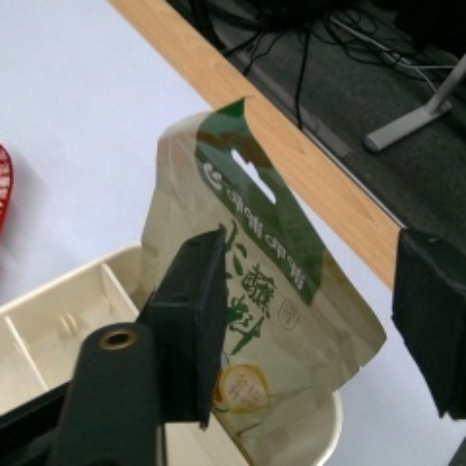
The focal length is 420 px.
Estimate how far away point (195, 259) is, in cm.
8.9
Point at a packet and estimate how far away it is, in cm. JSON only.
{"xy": [305, 332], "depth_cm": 16.8}
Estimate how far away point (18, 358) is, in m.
0.226
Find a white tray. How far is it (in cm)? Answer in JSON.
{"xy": [2, 360], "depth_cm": 22.1}
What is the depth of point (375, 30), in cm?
186.5
